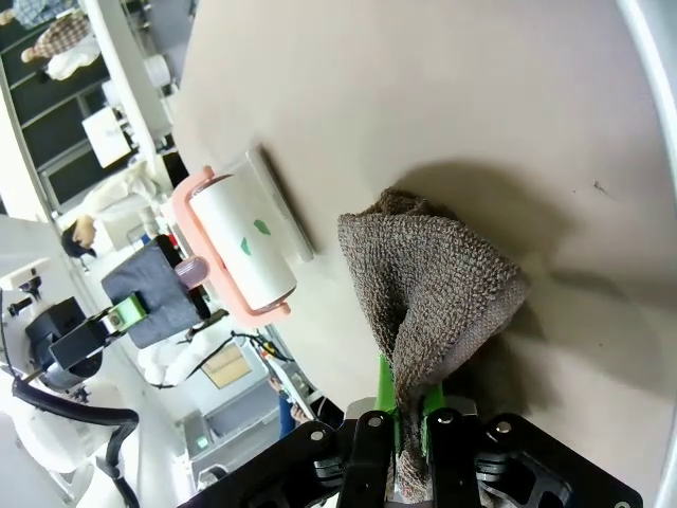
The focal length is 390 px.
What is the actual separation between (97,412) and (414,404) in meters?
0.358

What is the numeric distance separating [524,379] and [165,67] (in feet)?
14.700

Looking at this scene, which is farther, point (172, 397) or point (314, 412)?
point (172, 397)

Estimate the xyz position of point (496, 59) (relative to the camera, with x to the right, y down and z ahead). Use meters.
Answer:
(0.049, -0.061, 0.097)

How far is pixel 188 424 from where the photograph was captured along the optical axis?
5350 mm

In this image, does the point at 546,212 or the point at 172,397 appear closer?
the point at 546,212

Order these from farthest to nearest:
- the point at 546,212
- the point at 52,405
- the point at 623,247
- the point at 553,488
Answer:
1. the point at 52,405
2. the point at 546,212
3. the point at 623,247
4. the point at 553,488

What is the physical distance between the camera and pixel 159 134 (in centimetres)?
131.1

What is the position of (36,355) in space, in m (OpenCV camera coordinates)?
(-0.335, 0.101, 0.336)

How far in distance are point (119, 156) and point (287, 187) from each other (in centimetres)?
469.1

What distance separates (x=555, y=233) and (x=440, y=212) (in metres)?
0.056

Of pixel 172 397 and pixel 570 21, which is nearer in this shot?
pixel 570 21

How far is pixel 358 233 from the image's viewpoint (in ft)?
0.435

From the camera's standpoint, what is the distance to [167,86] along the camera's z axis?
3640 mm

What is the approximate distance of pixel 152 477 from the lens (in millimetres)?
3443

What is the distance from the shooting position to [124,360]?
4.860 metres

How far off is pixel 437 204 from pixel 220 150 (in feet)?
1.094

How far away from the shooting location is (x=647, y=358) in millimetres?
96

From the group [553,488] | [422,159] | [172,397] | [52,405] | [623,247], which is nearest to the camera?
[553,488]

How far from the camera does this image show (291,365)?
2.223 meters

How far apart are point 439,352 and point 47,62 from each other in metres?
5.601

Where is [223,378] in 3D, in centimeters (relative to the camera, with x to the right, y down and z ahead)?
(-89.4, 92.0, 298.5)

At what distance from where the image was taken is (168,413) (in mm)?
5204
